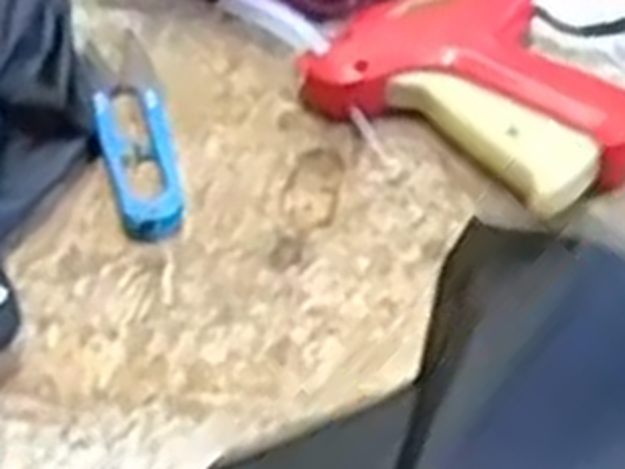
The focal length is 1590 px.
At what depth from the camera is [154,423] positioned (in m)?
0.512

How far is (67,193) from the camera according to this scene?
58.8cm

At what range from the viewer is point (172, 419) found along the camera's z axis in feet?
1.682

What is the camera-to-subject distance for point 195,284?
1.818 feet

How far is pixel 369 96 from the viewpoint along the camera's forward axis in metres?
0.600

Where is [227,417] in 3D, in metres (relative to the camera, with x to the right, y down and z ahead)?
(-0.027, 0.058, 0.512)

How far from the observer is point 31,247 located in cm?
57.0

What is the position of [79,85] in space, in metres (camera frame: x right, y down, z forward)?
(-0.087, -0.056, 0.609)

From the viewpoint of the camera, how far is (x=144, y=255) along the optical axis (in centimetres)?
56.7

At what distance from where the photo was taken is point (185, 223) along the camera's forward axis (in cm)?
57.4

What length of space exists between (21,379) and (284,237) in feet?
0.339

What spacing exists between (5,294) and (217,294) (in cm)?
7.0

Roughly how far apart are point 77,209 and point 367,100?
114mm

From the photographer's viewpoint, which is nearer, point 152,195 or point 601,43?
point 152,195

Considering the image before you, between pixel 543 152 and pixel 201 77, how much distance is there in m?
0.146

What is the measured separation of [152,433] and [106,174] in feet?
0.400

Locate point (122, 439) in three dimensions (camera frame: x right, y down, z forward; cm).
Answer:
(-5.9, 6.4, 50.9)

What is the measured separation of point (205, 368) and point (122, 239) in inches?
2.77

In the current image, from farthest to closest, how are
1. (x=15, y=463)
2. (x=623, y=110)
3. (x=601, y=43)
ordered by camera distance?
(x=601, y=43), (x=623, y=110), (x=15, y=463)

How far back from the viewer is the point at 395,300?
544 millimetres

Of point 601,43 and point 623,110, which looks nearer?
point 623,110

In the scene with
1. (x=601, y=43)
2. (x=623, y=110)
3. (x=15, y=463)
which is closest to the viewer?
(x=15, y=463)
